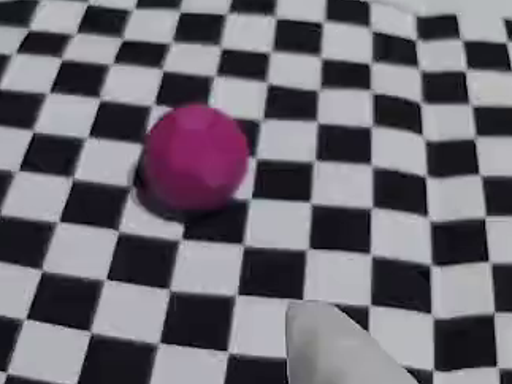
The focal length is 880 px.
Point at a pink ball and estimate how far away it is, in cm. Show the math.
Position in the image: (194, 148)
Edge pixels: (143, 157), (248, 157)
Size in pixels = 248 - 143 = 105 px
True size: about 3.3 cm
Depth = focal length * true size / size in pixels = 880 * 3.3 / 105 = 27.7 cm
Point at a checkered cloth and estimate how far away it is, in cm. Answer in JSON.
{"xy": [61, 357], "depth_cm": 24.3}
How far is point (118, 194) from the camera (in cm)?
28.9
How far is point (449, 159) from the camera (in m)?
0.30
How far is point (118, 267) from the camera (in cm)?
26.8
